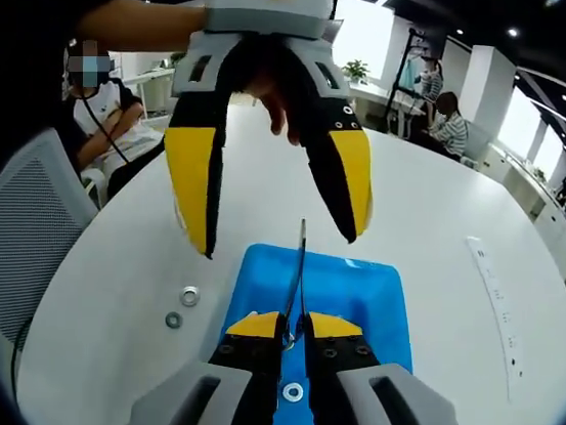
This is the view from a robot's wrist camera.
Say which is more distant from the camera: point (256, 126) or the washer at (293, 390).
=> point (256, 126)
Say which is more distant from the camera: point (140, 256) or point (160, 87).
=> point (160, 87)
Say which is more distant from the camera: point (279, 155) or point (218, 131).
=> point (279, 155)
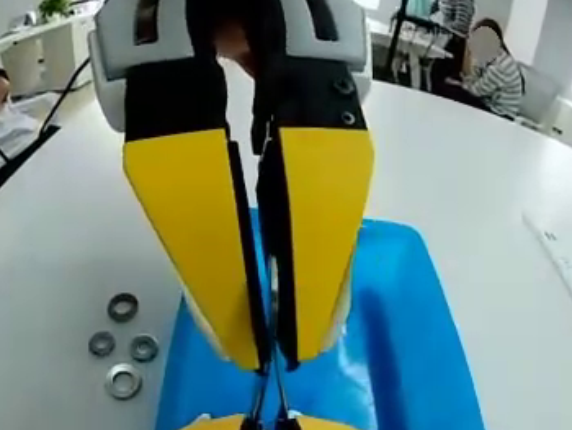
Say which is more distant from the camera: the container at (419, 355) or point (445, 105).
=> point (445, 105)
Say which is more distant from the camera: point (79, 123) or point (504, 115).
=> point (504, 115)
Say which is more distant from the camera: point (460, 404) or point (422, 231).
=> point (422, 231)
